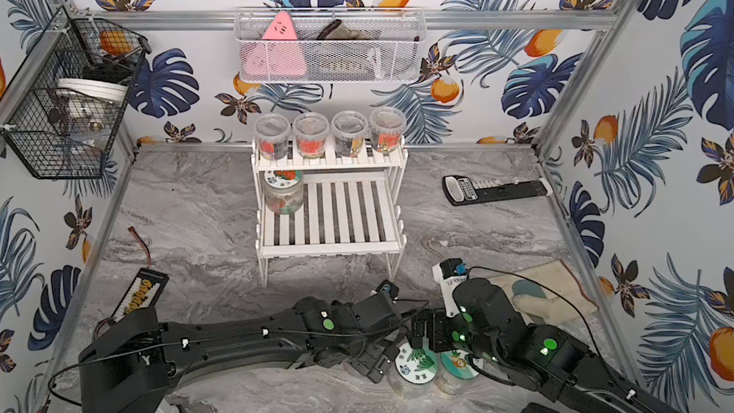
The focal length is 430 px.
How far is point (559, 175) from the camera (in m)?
1.22
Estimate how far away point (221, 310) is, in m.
0.94
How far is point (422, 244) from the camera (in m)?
1.04
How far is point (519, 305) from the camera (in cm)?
92.5
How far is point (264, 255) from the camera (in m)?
0.86
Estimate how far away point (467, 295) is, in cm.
61.0
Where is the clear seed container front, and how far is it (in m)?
(311, 129), 0.798 m
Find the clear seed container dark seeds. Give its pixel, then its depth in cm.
(348, 128), 80.1 cm
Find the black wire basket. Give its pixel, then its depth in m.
(59, 119), 0.946 m
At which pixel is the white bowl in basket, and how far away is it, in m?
(82, 93), 0.799 m
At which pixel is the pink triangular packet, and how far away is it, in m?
(279, 53), 0.962 m
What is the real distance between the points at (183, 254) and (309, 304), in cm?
53.7
